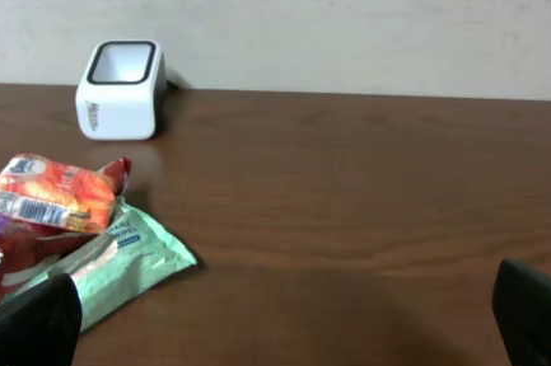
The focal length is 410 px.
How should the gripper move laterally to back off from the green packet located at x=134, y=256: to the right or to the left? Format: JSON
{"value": "right"}
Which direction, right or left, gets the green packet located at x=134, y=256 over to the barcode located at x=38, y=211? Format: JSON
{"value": "left"}
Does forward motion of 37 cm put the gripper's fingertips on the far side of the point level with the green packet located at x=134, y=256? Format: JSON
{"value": true}
